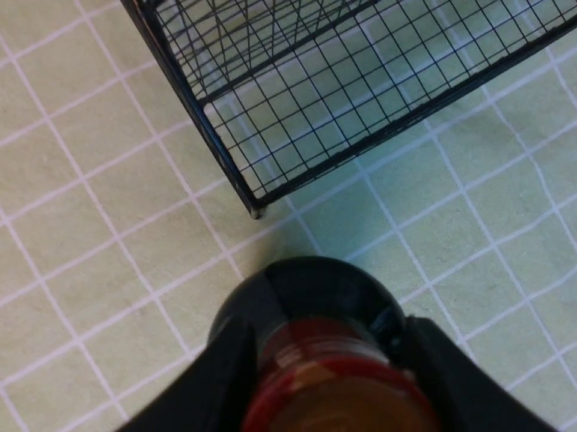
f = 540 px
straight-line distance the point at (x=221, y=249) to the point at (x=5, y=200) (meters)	0.126
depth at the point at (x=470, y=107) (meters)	0.341
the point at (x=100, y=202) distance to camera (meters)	0.325
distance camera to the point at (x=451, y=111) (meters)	0.340
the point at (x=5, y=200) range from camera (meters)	0.322
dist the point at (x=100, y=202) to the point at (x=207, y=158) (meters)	0.067
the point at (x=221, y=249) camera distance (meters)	0.326
